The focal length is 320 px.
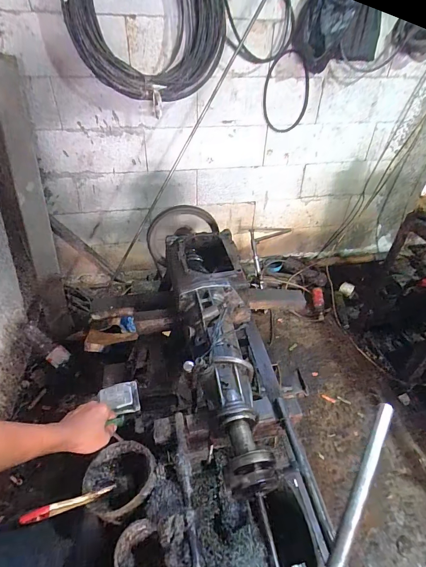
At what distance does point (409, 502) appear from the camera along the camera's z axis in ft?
3.783

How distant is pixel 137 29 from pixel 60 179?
73.9cm

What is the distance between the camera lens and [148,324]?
0.892 m

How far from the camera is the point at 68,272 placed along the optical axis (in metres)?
1.900

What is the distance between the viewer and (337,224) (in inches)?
79.26

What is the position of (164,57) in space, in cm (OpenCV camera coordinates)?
(-20.5, -96.3, 138.1)

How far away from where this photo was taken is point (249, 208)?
1.827 meters

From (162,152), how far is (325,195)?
0.938 metres

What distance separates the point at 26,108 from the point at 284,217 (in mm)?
1359

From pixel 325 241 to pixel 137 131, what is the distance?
1.301m

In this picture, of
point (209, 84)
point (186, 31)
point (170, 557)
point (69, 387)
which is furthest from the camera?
point (69, 387)

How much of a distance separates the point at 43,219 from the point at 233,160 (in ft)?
3.048

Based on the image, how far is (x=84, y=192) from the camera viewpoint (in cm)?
164.0

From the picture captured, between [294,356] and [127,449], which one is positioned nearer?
[127,449]

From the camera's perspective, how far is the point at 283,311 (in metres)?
1.778

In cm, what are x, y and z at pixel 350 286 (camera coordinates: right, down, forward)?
(79.3, 1.6, 187.0)

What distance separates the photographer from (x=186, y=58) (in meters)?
1.241

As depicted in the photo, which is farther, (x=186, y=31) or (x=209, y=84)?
(x=209, y=84)

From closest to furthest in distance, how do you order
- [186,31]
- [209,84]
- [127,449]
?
[127,449] < [186,31] < [209,84]

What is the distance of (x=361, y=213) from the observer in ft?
6.493

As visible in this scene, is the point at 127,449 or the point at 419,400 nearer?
the point at 127,449

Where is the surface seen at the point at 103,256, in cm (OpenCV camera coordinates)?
(-63.0, -15.4, 186.8)

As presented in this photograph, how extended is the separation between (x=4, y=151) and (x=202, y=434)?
1.388 metres
